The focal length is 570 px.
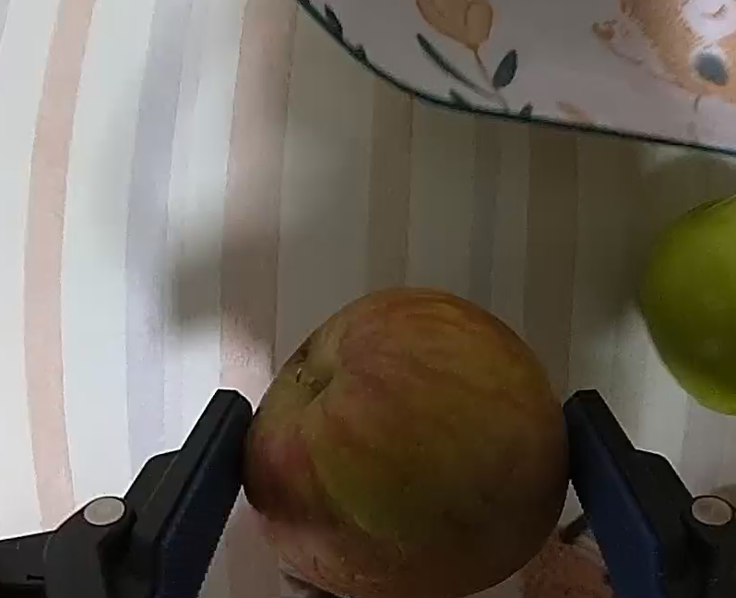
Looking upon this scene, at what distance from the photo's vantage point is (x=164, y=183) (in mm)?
144

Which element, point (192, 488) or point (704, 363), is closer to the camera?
point (192, 488)

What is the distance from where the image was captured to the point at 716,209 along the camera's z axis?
0.377 feet

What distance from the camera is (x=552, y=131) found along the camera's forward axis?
0.14 m

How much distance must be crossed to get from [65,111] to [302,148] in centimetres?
7.3

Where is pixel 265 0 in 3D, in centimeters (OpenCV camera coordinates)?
(-3.0, -8.2, 14.0)

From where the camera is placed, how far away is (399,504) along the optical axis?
0.08 meters

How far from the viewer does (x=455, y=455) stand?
0.08m

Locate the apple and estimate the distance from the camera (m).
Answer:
(406, 443), 0.083 m

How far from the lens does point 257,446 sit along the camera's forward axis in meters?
0.10

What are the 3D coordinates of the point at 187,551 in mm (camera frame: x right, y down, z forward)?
(-28, 39, 78)

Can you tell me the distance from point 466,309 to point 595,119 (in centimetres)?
6.1

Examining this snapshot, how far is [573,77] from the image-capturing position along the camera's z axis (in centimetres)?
13.2

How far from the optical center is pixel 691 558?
64 mm

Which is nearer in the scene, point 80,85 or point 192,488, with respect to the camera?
point 192,488

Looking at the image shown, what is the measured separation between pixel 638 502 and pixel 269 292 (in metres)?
0.10

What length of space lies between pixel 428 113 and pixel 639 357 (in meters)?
0.09

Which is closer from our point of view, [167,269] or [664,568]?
[664,568]
